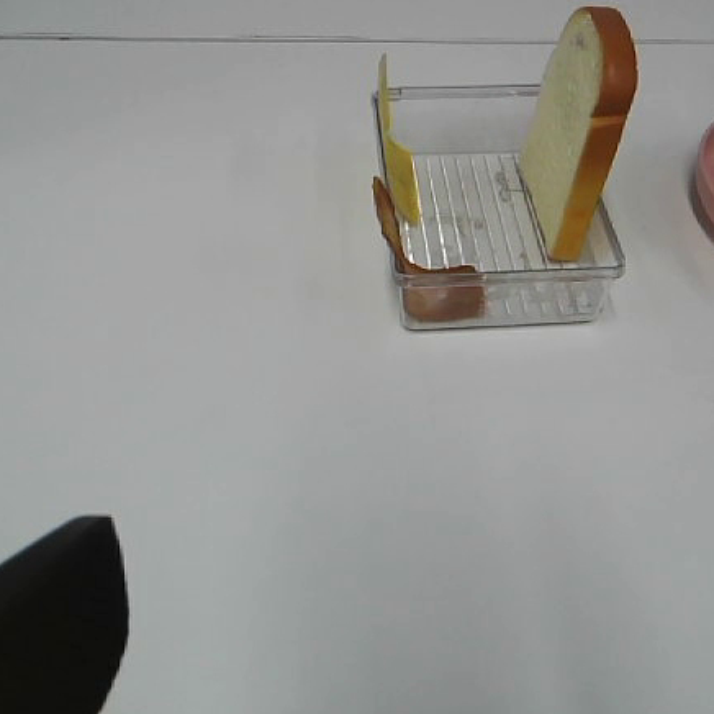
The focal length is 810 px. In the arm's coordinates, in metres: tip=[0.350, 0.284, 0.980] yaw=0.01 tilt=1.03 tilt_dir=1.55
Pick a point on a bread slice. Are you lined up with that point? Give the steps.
Bread slice: at (590, 79)
Going straight down, the gripper lands: below the picture
Offset right in the picture ≈ 0.101 m
Offset up in the picture ≈ 0.356 m
Picture right, in the arm's axes = (cos(yaw), sin(yaw)) = (cos(0.01), sin(0.01)) = (1.000, 0.010)
Picture up, in the arm's axes = (-sin(yaw), cos(yaw)) = (-0.010, 1.000)
Move = offset right × picture right + offset up × picture up = 0.101 × (1.000, 0.010) + 0.356 × (-0.010, 1.000) = (0.097, 0.357) m
Target = tip + move = (0.350, 0.284) + (0.097, 0.357) = (0.447, 0.641) m
Distance to move = √(0.097² + 0.357²) = 0.370 m
Lined up (within 0.02 m)? 0.370 ≥ 0.02, so no
